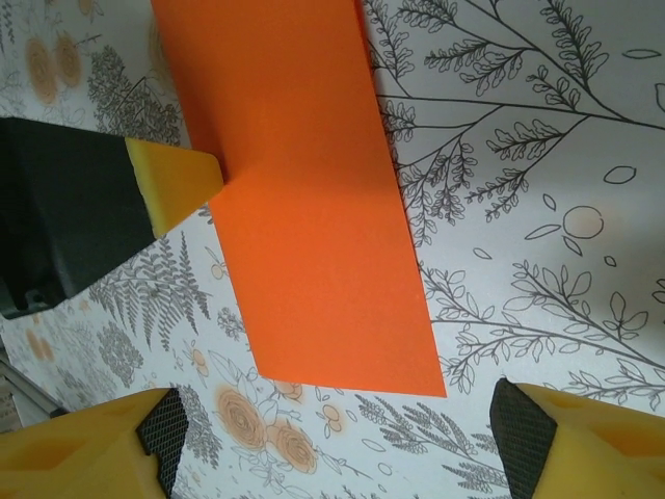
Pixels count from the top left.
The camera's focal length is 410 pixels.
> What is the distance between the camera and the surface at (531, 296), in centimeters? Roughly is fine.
12 centimeters.
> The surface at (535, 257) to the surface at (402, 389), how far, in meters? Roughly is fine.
0.07 meters.
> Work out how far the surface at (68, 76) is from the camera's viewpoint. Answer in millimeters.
239 millimeters.
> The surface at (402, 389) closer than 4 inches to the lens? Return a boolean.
False
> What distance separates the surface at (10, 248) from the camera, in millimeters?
132 millimeters.
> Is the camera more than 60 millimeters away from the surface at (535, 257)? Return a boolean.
True
